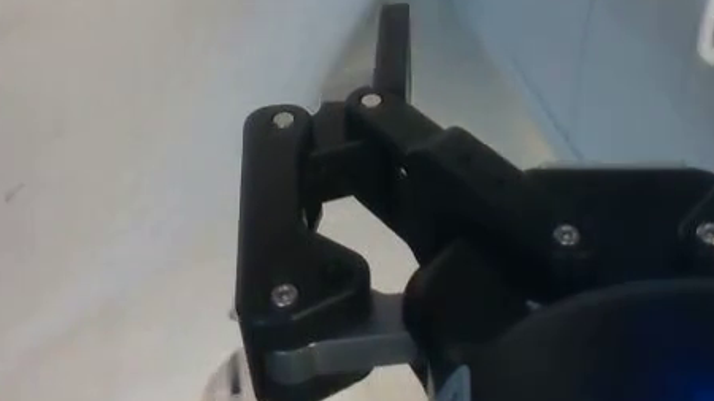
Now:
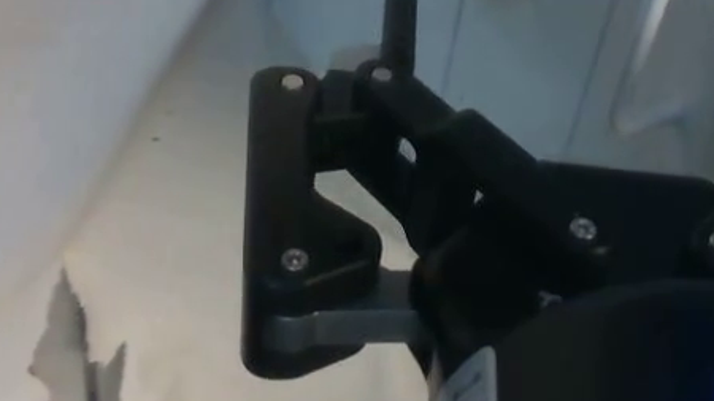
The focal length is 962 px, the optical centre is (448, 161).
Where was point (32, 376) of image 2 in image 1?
[232, 320]
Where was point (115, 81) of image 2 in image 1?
[306, 52]
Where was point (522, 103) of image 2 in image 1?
[644, 57]
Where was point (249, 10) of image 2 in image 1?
out of view
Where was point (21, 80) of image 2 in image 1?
[229, 47]
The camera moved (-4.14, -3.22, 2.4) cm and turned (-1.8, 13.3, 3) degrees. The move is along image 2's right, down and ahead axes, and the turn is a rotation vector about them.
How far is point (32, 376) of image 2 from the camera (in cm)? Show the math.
In image 1: (232, 320)
Lens distortion: small
Corrected for the turn = (232, 320) rotated by (1.8, -13.3, -3) degrees = (-9, 319)
Shift in y = 319 - 376 = -57 px
Pixels from centre = 319 - 161 = 158 px
Depth = (focal length * move down - pixels from centre * move ahead) / shift = (962 * (-3.22) - 158 * 2.4) / (-57) = (-3097.64 - 379.2) / (-57) = -3476.84 / (-57) = 61.0 cm
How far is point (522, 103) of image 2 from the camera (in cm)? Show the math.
In image 1: (644, 57)
Lens distortion: small
Corrected for the turn = (644, 57) rotated by (1.8, -13.3, -3) degrees = (412, 24)
Shift in x = 412 - 522 = -110 px
Pixels from centre = 412 - 448 = -36 px
Depth = (focal length * move right - pixels from centre * move ahead) / shift = (962 * (-4.14) - (-36) * 2.4) / (-110) = (-3982.68 - (-86.4)) / (-110) = -3896.28 / (-110) = 35.4 cm
